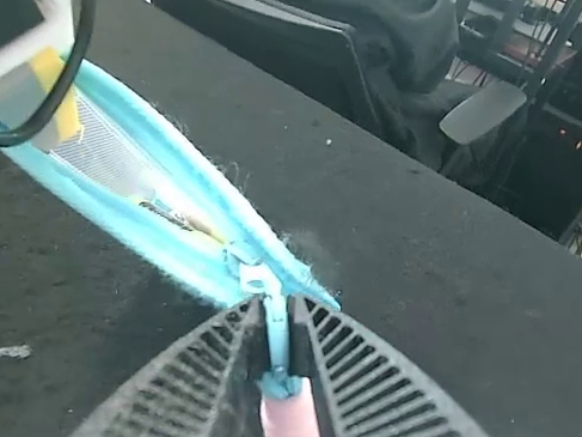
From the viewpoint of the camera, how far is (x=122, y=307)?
1.013 feet

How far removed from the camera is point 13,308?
0.298 metres

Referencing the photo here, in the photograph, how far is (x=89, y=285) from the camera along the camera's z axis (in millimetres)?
316

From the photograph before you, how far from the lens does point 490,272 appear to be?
0.381m

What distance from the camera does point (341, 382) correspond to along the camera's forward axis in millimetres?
101

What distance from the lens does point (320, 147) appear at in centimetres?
45.4

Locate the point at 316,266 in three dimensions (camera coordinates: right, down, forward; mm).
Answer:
(17, 32, 356)

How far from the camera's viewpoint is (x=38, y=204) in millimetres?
355

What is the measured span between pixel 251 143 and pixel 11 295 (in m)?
0.210

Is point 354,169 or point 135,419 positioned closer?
point 135,419

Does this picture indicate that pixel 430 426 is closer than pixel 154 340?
Yes

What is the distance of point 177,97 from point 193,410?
0.408 meters

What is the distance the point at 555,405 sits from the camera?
0.311 metres

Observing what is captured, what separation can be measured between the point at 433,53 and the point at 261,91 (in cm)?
33.6

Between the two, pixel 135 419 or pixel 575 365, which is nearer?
pixel 135 419

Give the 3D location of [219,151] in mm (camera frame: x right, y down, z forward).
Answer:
(-56, -53, 427)

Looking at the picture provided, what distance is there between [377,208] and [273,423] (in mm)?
280

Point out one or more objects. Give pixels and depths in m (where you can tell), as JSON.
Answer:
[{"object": "blue pull cord", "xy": [277, 362]}, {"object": "pink bead", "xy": [289, 434], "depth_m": 0.148}, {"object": "slider", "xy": [253, 277]}]
